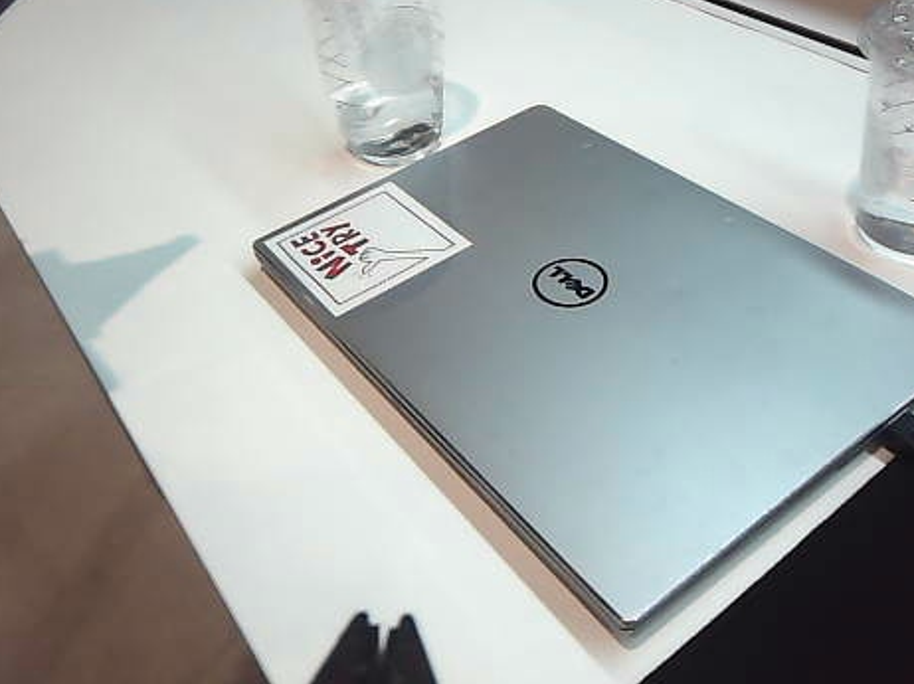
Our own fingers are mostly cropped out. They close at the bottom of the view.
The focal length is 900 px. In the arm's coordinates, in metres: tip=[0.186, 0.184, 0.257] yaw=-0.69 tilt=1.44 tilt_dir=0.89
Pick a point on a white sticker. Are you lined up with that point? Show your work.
White sticker: at (366, 246)
Where the gripper would land if lowered straight down: below the image
Gap right in the image ≈ -0.077 m
Gap up in the image ≈ 0.380 m
Image right, in the arm's axes = (cos(yaw), sin(yaw)) = (cos(-0.69), sin(-0.69)) = (0.771, -0.637)
Image up, in the arm's axes = (-sin(yaw), cos(yaw)) = (0.637, 0.771)
Move = gap right × image right + gap up × image up = -0.077 × (0.771, -0.637) + 0.380 × (0.637, 0.771) = (0.183, 0.342) m
Target = tip + move = (0.186, 0.184) + (0.183, 0.342) = (0.369, 0.526) m
Distance to move = √(0.183² + 0.342²) = 0.388 m
Lined up (within 0.02 m)? 0.388 ≥ 0.02, so no
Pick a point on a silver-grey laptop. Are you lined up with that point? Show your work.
Silver-grey laptop: at (639, 364)
Where the gripper would land if lowered straight down: below the image
Gap right in the image ≈ 0.069 m
Gap up in the image ≈ 0.270 m
Image right, in the arm's axes = (cos(yaw), sin(yaw)) = (cos(-0.69), sin(-0.69)) = (0.771, -0.637)
Image up, in the arm's axes = (-sin(yaw), cos(yaw)) = (0.637, 0.771)
Move = gap right × image right + gap up × image up = 0.069 × (0.771, -0.637) + 0.270 × (0.637, 0.771) = (0.225, 0.164) m
Target = tip + move = (0.186, 0.184) + (0.225, 0.164) = (0.411, 0.348) m
Distance to move = √(0.225² + 0.164²) = 0.278 m
Lined up (within 0.02 m)? 0.278 ≥ 0.02, so no
